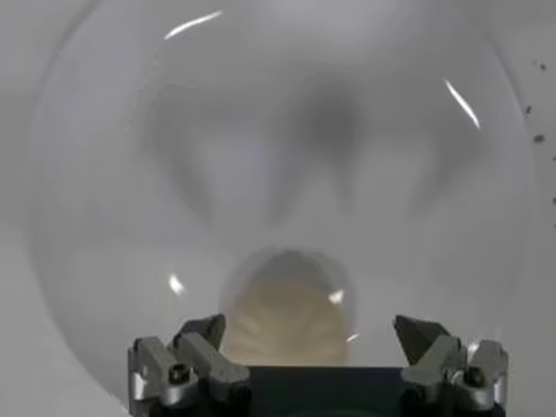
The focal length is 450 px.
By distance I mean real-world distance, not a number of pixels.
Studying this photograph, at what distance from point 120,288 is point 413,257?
195mm

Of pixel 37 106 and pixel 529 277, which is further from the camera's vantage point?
pixel 529 277

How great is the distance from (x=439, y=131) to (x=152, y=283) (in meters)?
0.214

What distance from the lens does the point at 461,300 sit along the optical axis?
304 mm

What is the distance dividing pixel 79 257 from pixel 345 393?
196mm

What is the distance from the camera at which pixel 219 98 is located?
285 millimetres

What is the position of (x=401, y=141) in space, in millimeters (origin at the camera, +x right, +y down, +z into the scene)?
(83, -44, 296)

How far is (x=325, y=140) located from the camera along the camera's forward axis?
293 millimetres

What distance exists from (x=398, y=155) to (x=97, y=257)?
206 millimetres

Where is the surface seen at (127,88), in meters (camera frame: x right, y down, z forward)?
(-0.092, -0.072, 0.274)

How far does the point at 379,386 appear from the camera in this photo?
0.153 m

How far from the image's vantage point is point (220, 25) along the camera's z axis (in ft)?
0.903

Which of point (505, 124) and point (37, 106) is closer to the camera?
point (37, 106)

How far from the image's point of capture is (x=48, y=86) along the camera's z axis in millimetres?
261

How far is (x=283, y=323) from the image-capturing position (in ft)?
0.948

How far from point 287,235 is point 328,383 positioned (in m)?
0.147

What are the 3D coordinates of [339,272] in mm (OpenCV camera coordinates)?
(41, 43, 299)

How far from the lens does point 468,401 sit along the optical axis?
142 mm

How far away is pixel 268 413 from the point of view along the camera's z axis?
14.0cm

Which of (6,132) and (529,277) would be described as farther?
(529,277)

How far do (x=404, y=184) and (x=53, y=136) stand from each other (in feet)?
0.728
